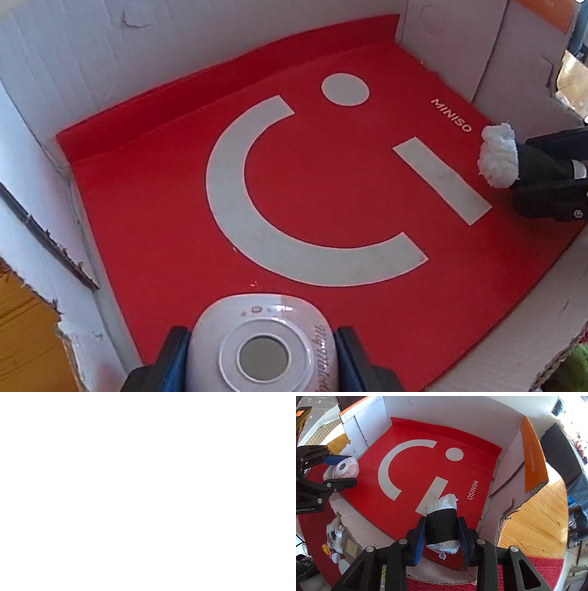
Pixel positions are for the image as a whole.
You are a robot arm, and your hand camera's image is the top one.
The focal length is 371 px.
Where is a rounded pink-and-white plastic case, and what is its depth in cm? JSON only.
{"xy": [265, 389], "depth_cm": 9.1}
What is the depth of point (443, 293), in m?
0.15
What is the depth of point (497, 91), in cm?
19.4
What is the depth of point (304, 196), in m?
0.18
